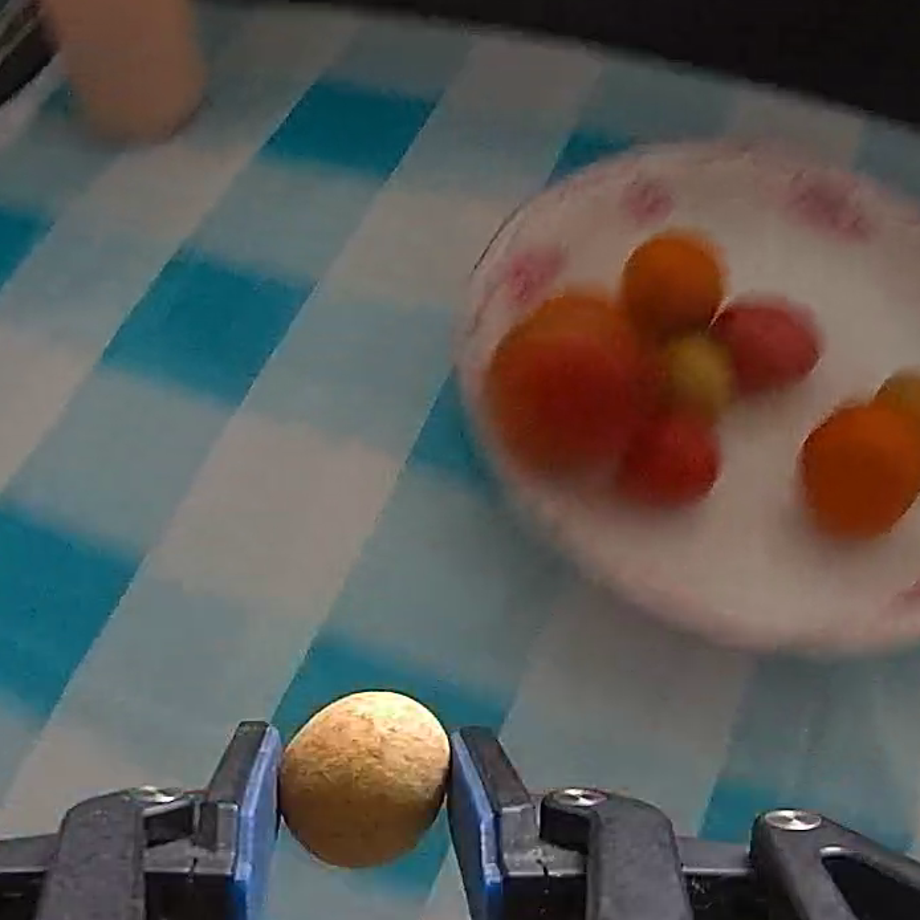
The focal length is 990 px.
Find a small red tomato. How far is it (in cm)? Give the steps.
Location: (672, 458)
Edges: (657, 505), (687, 413)
Apparent size = sqrt((687 - 657)**2 + (505 - 413)**2) = 97 px
Actual size ~ 2.6 cm
Depth = focal length * actual size / apparent size = 990 * 2.6 / 97 = 26.5 cm
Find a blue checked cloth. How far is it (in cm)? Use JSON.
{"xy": [113, 469], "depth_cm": 29.8}
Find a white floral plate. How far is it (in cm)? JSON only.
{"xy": [900, 290], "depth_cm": 28.6}
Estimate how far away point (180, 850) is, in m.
0.100
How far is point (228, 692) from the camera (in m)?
0.257
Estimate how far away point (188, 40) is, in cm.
35.7
